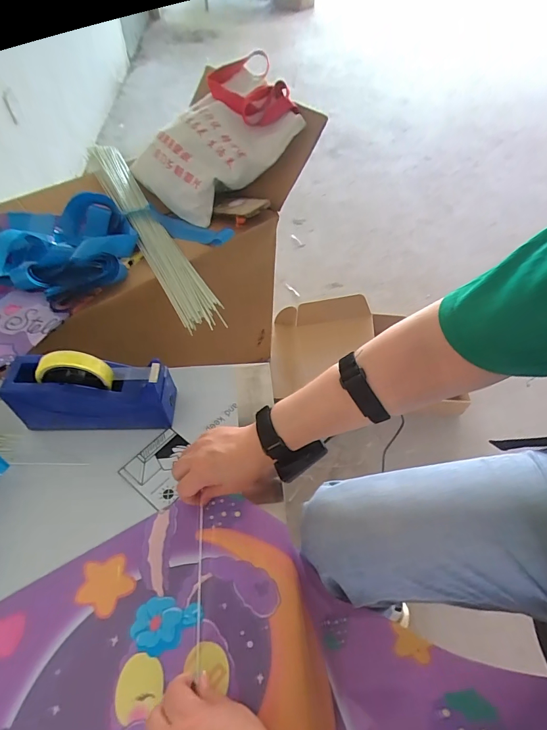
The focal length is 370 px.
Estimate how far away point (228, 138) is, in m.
0.75
